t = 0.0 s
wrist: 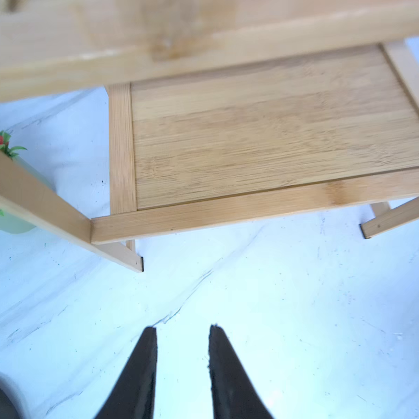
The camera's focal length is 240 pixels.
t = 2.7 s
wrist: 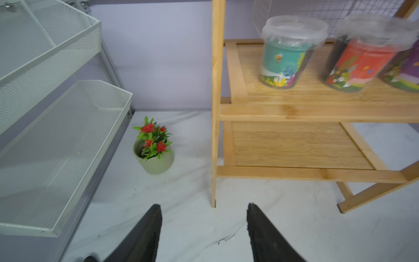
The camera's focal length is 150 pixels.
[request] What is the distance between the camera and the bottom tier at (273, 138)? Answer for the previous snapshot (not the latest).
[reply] That's 212 mm.
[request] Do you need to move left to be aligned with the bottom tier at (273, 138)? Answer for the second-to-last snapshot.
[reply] no
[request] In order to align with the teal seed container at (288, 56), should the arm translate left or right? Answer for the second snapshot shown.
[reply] From what I can see, right.
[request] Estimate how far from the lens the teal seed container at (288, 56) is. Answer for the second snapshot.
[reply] Estimated at 172 mm.
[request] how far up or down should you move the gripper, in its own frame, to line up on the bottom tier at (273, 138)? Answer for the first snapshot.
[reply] Roughly 44 mm up.
